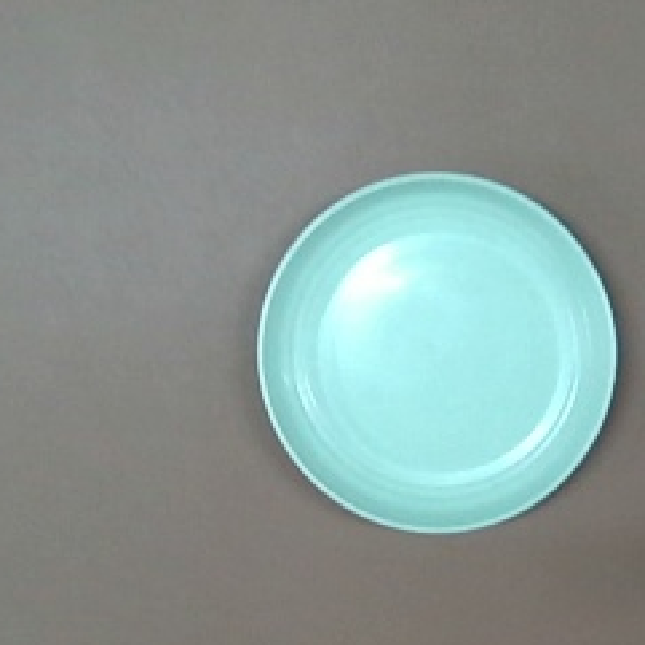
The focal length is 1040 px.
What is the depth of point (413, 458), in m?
0.606
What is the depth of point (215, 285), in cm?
59.9
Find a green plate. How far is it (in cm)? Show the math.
Location: (437, 322)
Endpoints: (258, 353), (614, 353)
Span in the image = 614 - 258 = 356 px
Real span ≈ 19.8 cm
Distance = focal length × real span / span in the image = 1040 × 19.8 / 356 = 57.8 cm
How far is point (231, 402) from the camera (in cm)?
61.0
